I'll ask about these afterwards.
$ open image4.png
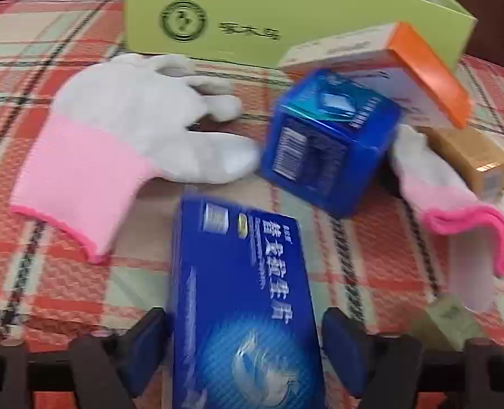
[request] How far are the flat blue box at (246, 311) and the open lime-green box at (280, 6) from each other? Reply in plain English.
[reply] Around 23.7cm.
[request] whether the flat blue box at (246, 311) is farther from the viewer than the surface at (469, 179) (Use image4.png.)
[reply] No.
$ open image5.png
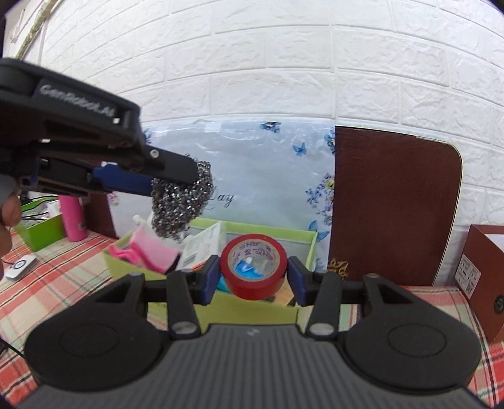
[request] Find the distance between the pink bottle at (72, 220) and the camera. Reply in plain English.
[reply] Close to 48.5cm.
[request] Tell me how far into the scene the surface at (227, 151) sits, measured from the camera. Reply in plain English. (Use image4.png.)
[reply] Around 21.9cm.
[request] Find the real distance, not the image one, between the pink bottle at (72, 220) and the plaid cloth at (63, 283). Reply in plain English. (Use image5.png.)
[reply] Somewhere around 22.5cm.
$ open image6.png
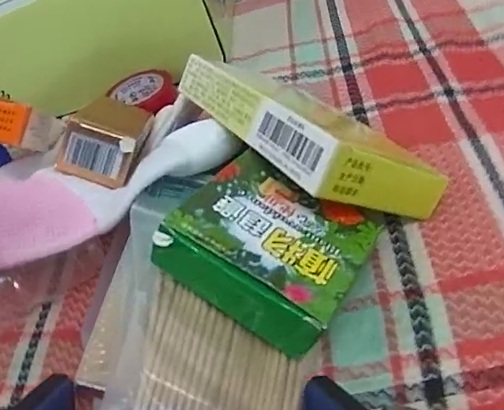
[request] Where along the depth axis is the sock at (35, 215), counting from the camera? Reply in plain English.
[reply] That's 19.3cm.
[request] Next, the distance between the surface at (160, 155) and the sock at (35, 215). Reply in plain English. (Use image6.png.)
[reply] It comes to 5.5cm.
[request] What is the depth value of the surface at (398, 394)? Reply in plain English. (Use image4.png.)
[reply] It's 7.1cm away.
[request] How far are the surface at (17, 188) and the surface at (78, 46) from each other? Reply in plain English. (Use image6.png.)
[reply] My estimate is 16.9cm.
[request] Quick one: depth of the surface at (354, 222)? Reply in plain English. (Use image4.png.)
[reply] Looks like 22.2cm.
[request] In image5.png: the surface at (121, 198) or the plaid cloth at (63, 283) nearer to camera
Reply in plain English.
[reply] The plaid cloth at (63, 283) is closest.
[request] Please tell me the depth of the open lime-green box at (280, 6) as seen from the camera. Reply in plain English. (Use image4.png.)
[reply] 28.1cm, roughly.
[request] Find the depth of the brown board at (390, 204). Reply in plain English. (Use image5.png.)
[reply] Estimated at 30.1cm.
